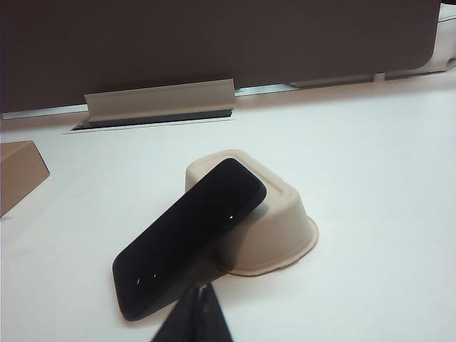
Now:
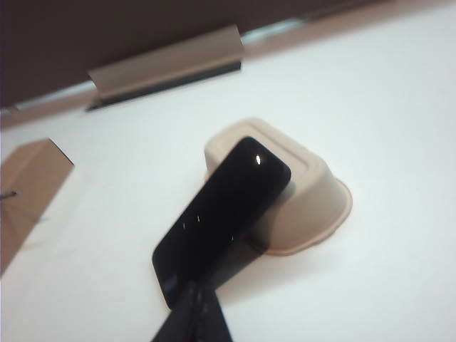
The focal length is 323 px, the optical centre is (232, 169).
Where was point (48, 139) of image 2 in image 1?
[32, 142]
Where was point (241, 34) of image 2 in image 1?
[235, 89]
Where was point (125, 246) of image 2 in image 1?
[86, 253]
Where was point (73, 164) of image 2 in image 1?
[49, 173]
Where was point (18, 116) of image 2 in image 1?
[2, 124]
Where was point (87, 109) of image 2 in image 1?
[73, 129]
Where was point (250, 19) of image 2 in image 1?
[245, 77]
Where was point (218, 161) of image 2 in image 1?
[197, 179]
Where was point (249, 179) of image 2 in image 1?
[226, 196]
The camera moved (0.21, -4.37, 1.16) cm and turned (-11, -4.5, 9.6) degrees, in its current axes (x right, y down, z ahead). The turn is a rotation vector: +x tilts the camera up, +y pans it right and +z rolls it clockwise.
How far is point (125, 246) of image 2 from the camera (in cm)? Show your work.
Match in image 1: (86, 253)
Lens distortion: small
Corrected for the turn = (86, 253) rotated by (11, 4.5, -9.6) degrees = (130, 207)
Disparity in y = 207 − 246 = -39 px
Pixels from centre = 207 − 169 = 38 px
Depth = (focal length × move down − pixels from centre × move ahead) / disparity = (323 × (-4.37) − 38 × 1.16) / (-39) = (-1411.51 − 44.08) / (-39) = -1455.59 / (-39) = 37.3 cm
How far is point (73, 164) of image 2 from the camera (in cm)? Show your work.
Match in image 1: (49, 173)
Lens distortion: small
Corrected for the turn = (49, 173) rotated by (11, 4.5, -9.6) degrees = (78, 139)
Disparity in y = 139 − 164 = -25 px
Pixels from centre = 139 − 169 = -30 px
Depth = (focal length × move down − pixels from centre × move ahead) / disparity = (323 × (-4.37) − (-30) × 1.16) / (-25) = (-1411.51 − (-34.8)) / (-25) = -1376.71 / (-25) = 55.1 cm
